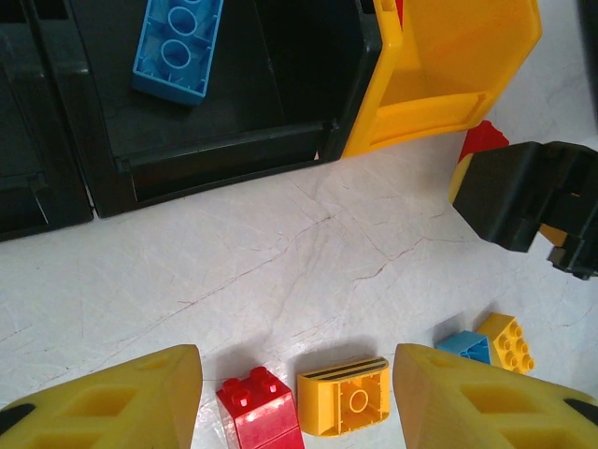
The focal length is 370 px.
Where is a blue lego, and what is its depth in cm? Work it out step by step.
Pixel: (179, 32)
Endpoints: (139, 40), (213, 54)
Span in pixels = sqrt((213 - 139)^2 + (54 - 40)^2) = 75 px
Physical span ≈ 3.2 cm
Distance from the camera = focal length * physical span / span in pixels = 370 * 3.2 / 75 = 15.8 cm
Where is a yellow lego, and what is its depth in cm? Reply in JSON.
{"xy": [346, 398], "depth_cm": 21.0}
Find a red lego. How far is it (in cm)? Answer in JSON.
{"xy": [258, 412], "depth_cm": 17.4}
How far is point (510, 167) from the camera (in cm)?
20.5
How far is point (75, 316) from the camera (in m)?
0.167
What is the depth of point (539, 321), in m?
0.336
